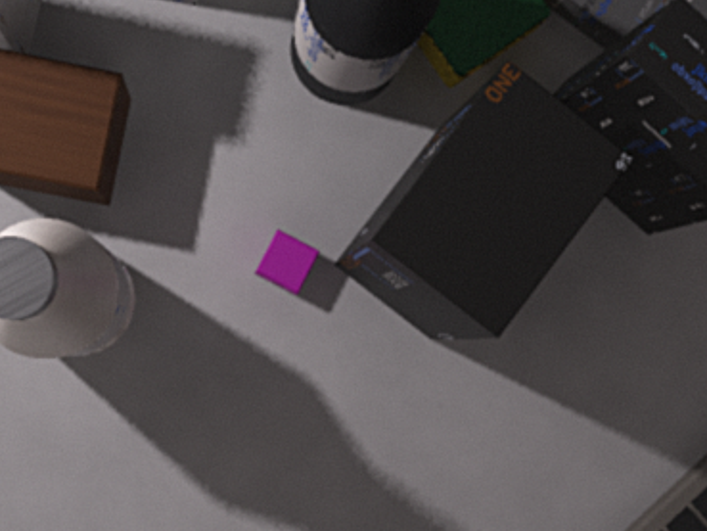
Checking the block at (50,127) against pixel (606,219), the one with less depth is the block at (50,127).
In camera coordinates, pixel (533,198) has a depth of 0.548 m.
Along the camera's viewing axis, pixel (437,68) is 0.717 m out.
